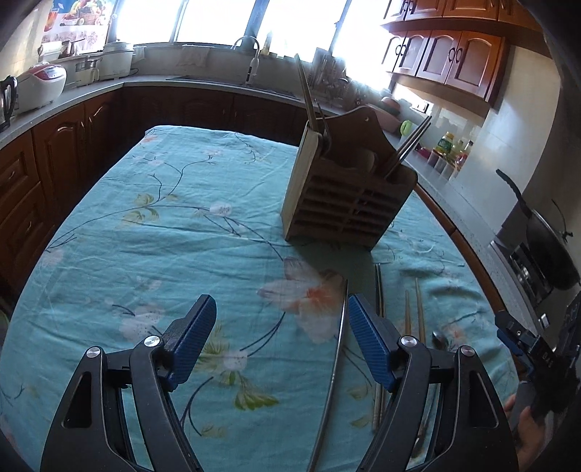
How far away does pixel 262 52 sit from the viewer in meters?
1.202

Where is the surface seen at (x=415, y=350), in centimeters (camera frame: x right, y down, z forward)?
(5.0, 4.1, 6.4)

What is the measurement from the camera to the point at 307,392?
0.503 feet

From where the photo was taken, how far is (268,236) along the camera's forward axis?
0.916ft

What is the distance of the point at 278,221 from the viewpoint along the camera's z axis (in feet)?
1.018

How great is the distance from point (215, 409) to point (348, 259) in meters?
0.239

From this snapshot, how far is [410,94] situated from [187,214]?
1.956 m

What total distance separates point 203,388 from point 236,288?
102 millimetres

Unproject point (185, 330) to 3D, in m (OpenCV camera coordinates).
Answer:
(-0.038, 0.037, 0.080)

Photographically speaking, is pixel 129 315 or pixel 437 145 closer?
pixel 129 315

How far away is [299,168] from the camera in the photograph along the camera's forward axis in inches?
10.15

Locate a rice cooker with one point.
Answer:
[40,84]

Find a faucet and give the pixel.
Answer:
[254, 55]

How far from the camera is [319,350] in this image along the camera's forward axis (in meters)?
0.186

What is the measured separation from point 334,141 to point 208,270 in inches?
8.22

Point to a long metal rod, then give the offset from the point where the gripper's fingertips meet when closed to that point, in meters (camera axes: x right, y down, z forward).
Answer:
(336, 363), offset (0.053, 0.080, 0.048)

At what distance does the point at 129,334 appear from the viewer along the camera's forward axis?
143 millimetres

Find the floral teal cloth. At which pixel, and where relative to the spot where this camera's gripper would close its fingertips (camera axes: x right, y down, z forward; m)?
[163,232], offset (-0.133, -0.041, 0.103)

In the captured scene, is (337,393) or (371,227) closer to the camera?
(337,393)

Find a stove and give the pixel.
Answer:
(524, 271)

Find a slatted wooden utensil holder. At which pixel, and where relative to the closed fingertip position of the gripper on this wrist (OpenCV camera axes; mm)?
(345,192), offset (75, -87, 114)

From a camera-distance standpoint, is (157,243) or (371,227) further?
(371,227)

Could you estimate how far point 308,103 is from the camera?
0.732 ft
